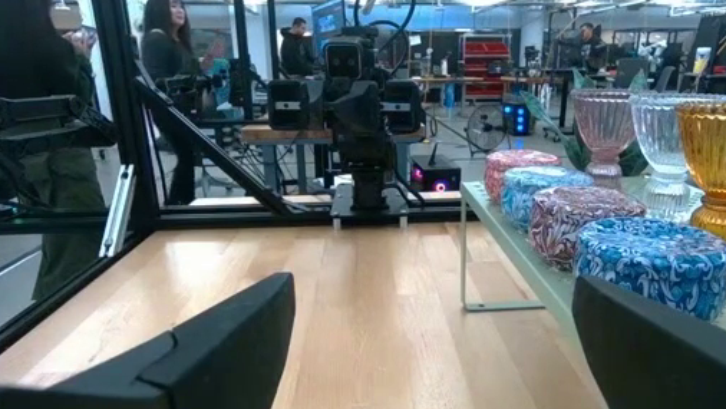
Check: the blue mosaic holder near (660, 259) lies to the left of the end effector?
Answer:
no
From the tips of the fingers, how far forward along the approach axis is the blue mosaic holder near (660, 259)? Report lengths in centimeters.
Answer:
6.9 centimeters more.
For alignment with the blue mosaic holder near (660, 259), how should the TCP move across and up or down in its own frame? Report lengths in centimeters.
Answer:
You'd move 9.3 centimeters to the right and 2.3 centimeters down.
